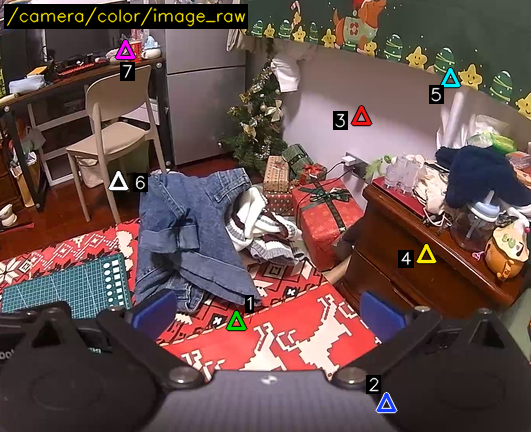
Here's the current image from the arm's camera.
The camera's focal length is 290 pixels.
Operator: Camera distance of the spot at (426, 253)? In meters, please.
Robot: 0.627
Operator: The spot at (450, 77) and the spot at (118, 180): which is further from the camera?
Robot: spot at (118, 180)
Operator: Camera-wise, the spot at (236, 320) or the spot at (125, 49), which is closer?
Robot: spot at (236, 320)
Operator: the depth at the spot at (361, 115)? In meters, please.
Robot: 1.113
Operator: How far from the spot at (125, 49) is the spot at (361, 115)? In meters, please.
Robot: 1.463
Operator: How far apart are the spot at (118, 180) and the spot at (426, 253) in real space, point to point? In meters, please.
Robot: 1.637
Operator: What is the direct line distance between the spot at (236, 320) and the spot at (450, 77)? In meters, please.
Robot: 0.800
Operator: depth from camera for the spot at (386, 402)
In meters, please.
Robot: 0.044
